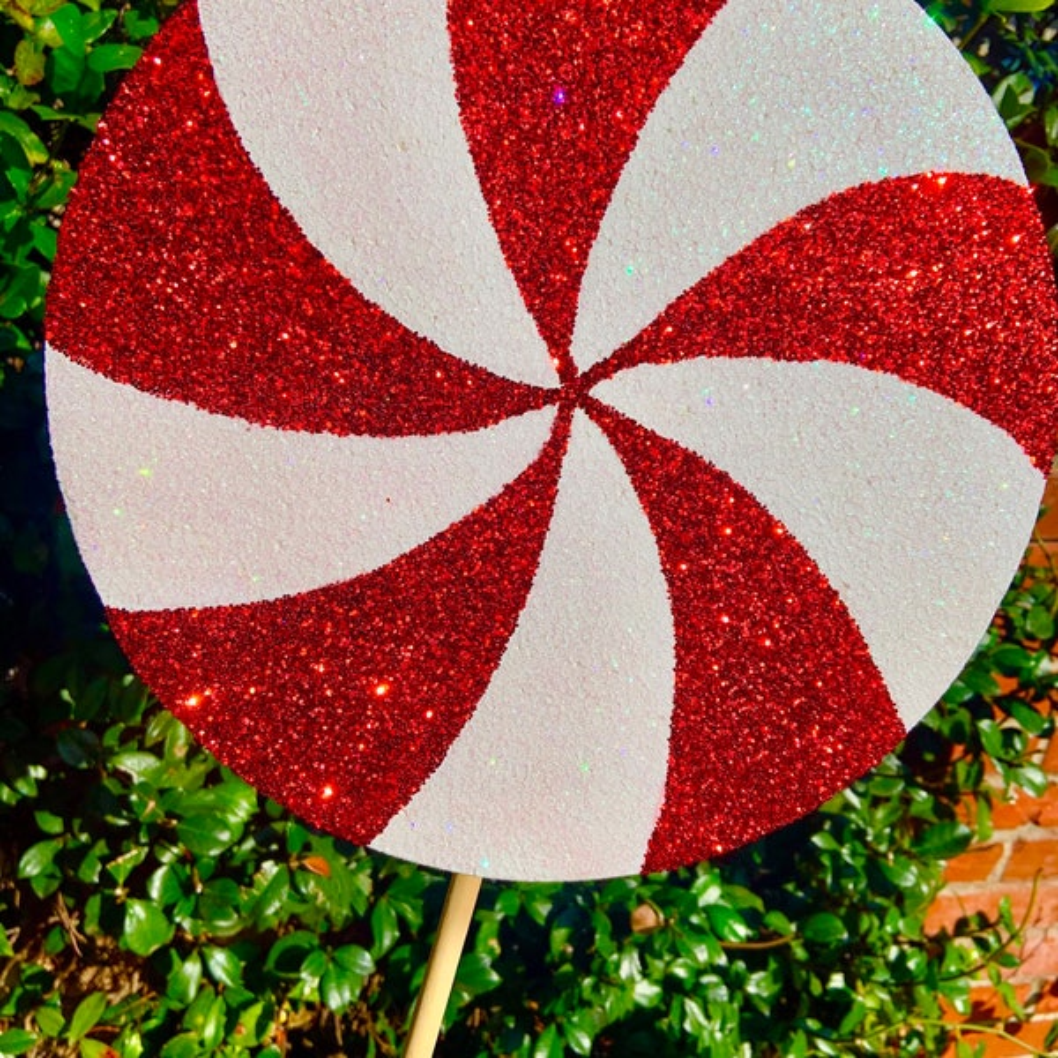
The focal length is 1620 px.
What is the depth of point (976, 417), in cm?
48.6
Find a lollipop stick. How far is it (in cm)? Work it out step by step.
Pixel: (443, 965)
Endpoints: (417, 1057), (468, 875)
Apparent span = √((468 - 417)² + (1057 - 875)²) = 189 px
Physical span ≈ 6.2 cm
Depth = focal length · physical span / apparent span = 1620 · 6.2 / 189 = 53.1 cm
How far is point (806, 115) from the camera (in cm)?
46.8
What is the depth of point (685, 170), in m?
0.47
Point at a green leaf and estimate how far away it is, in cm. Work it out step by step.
Pixel: (207, 834)
Endpoints: (177, 833), (240, 834)
Apparent span = √((240 - 177)² + (834 - 833)²) = 63 px
Physical span ≈ 2.5 cm
Depth = focal length · physical span / apparent span = 1620 · 2.5 / 63 = 64.3 cm
